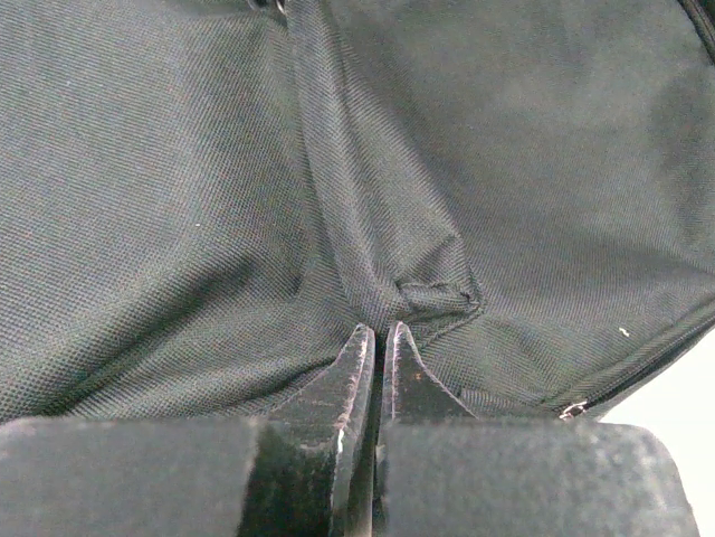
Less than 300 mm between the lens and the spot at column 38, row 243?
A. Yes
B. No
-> A
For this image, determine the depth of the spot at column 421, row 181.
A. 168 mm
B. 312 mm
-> A
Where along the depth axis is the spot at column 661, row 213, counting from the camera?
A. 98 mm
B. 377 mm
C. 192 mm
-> C
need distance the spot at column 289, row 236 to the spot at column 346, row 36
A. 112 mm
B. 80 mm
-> B
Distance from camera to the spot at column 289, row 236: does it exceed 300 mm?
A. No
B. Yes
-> A
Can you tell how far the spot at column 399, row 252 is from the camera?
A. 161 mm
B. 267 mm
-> A
